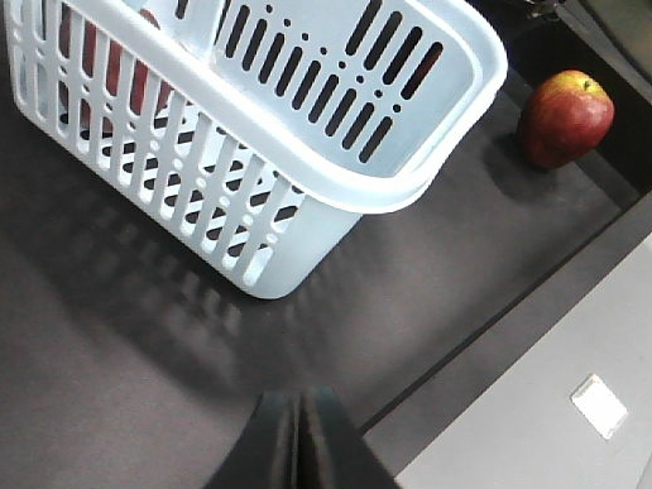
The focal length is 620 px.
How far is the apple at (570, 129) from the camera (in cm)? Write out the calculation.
Physical size ≈ 7.1 cm
Edges: (533, 92), (591, 150)
Apparent size = √((591 - 533)² + (150 - 92)²) = 82 px
Depth = focal length × physical size / apparent size = 620 × 7.1 / 82 = 53.7 cm
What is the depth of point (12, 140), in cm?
39.4
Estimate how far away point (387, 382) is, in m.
0.398
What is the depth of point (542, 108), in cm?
54.2
